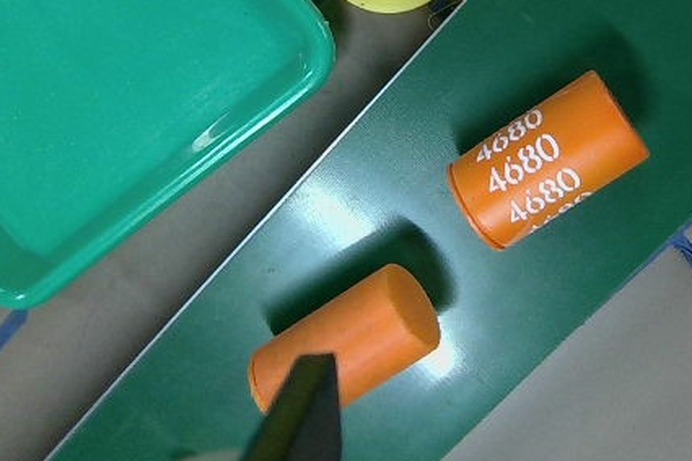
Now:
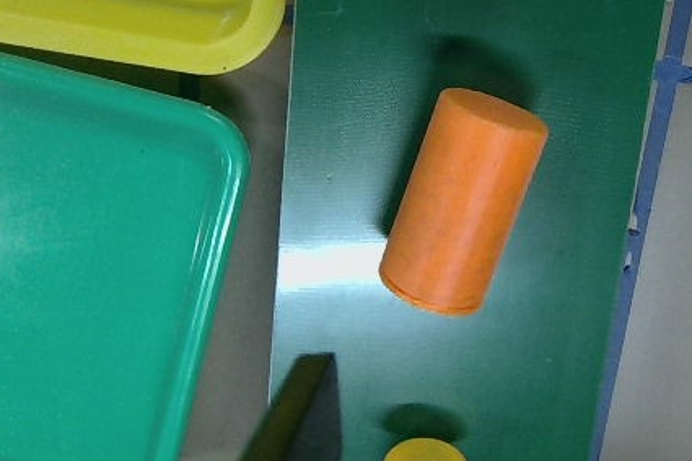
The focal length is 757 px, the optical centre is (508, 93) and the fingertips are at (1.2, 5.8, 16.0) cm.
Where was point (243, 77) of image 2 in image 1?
[363, 15]
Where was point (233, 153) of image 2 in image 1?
[318, 67]
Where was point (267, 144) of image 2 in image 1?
[345, 76]
